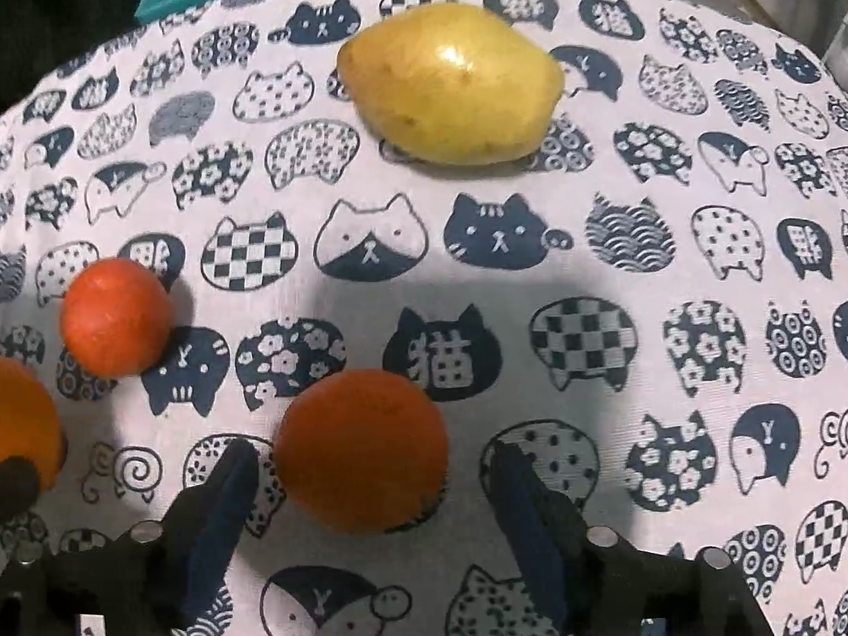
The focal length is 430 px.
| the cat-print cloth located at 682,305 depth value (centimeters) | 12.8 |
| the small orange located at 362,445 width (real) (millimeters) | 45 |
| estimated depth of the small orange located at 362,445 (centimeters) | 9.7 |
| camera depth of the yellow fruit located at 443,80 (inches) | 4.4 |
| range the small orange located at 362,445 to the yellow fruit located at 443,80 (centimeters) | 10.8 |
